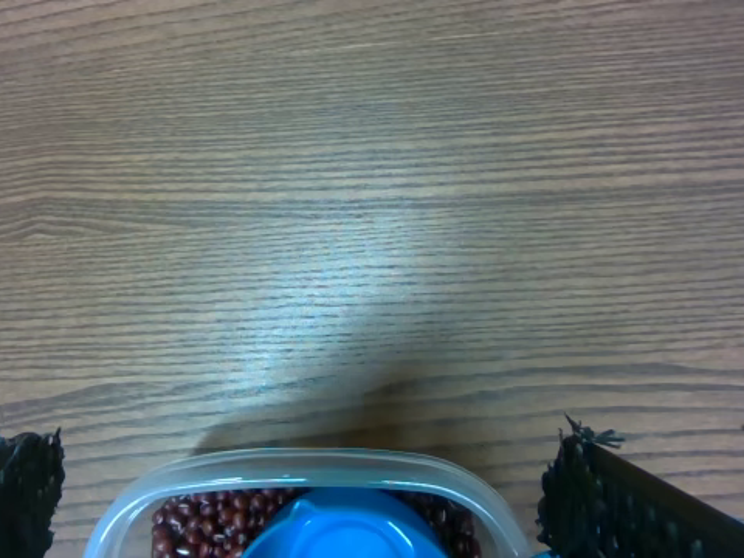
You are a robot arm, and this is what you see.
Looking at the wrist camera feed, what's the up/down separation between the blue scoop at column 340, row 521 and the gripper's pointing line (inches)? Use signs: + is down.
2.8

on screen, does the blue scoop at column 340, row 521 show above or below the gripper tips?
below

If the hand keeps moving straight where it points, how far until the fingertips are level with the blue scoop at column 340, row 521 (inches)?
1.8

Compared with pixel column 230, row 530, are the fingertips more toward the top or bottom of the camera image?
top

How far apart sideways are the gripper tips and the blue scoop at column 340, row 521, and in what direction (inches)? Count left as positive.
-0.4

